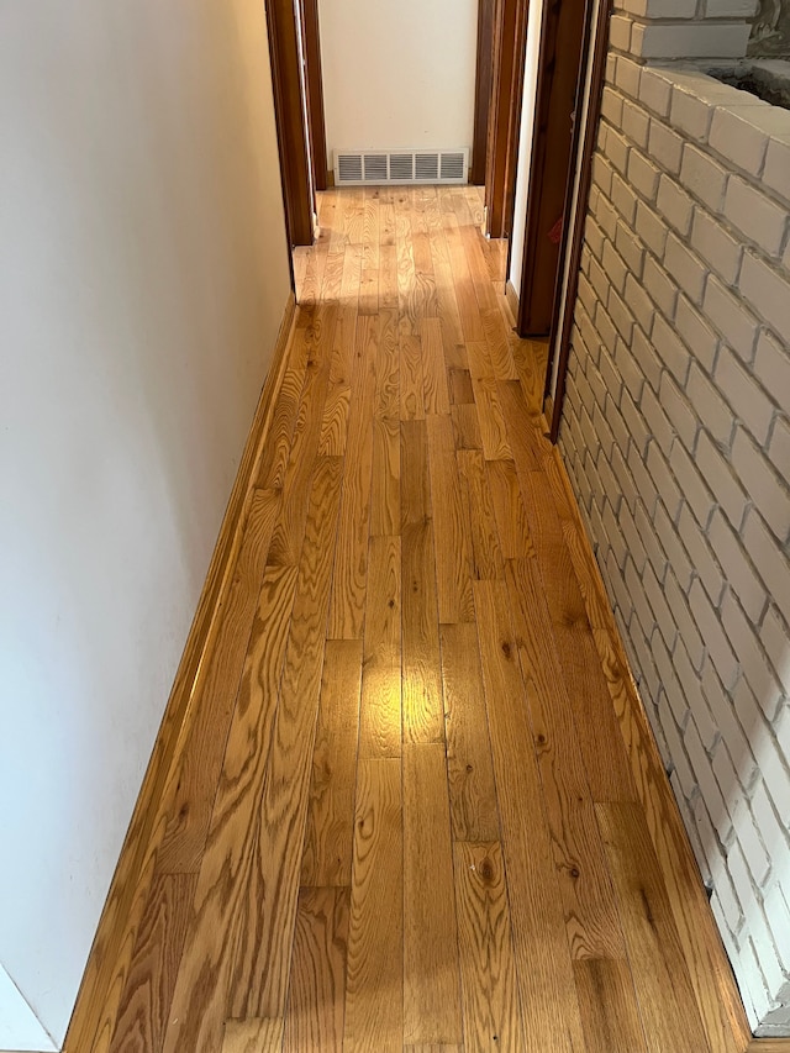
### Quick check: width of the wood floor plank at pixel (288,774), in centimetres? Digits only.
7.1

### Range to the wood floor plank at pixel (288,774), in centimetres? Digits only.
208.1

